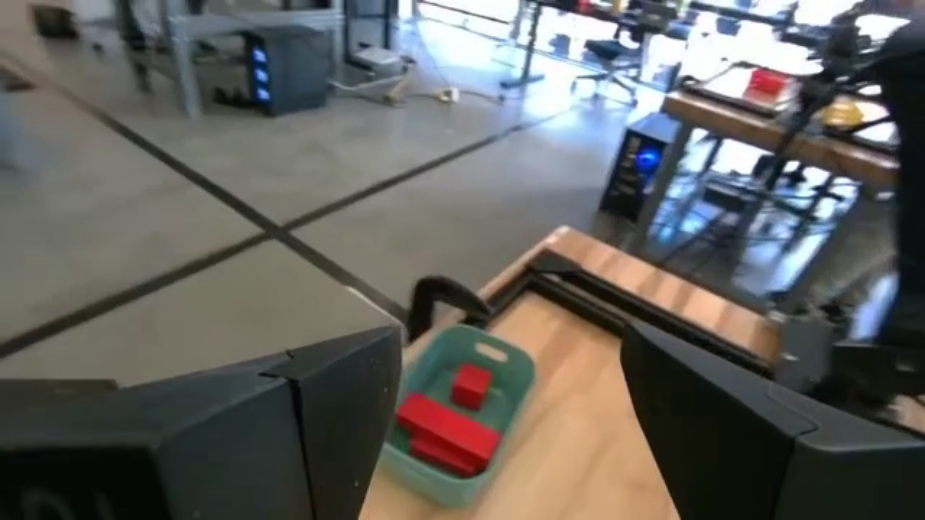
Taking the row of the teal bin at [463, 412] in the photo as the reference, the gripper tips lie above it.
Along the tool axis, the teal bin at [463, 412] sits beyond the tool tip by 283 millimetres.
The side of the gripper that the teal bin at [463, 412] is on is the left.
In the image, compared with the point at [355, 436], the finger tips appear higher.
